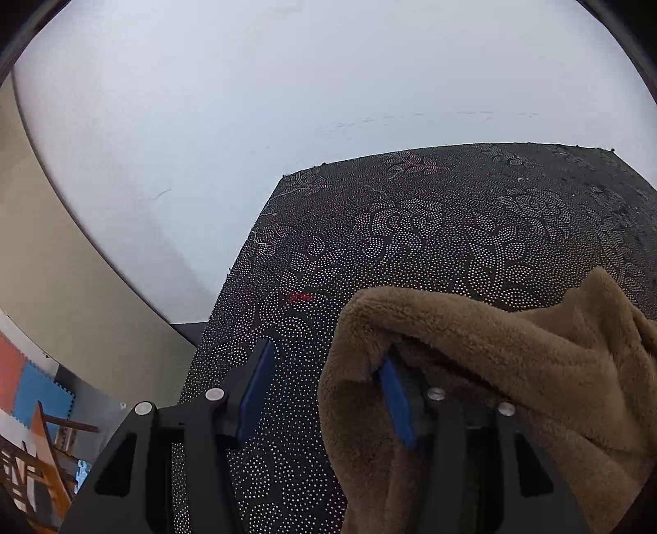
The depth of the spot at column 376, row 231 is 0.245m.
The depth at the spot at column 109, row 235 is 0.619m.
The z-distance from the camera to the spot at column 293, row 291 is 0.222m.
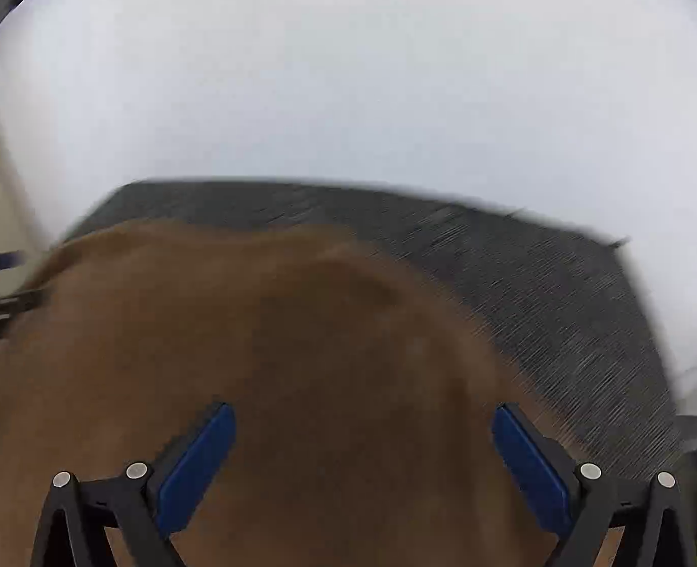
The depth of the spot at column 531, row 200 is 0.327m.
The depth at the spot at column 236, row 57 is 0.289m.
The z-distance from the camera to the spot at column 251, row 97 is 0.329m.
